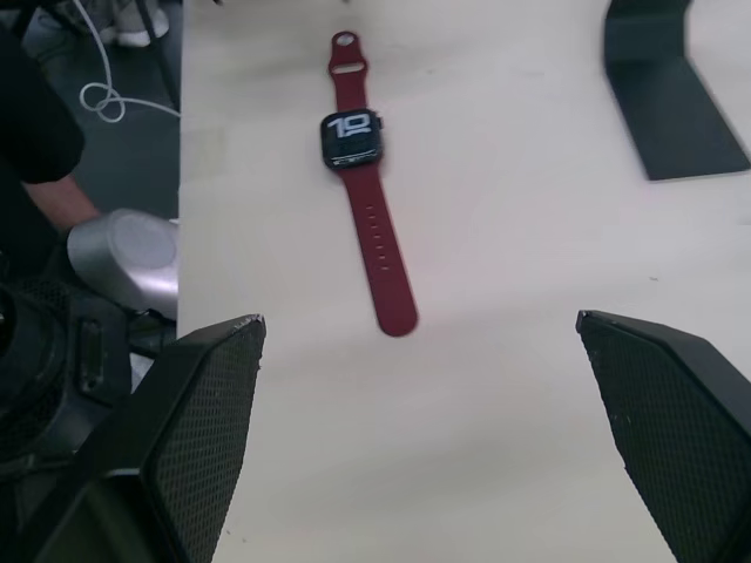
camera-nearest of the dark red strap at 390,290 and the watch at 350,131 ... dark red strap
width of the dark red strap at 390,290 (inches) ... 0.7
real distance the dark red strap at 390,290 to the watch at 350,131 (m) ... 0.099
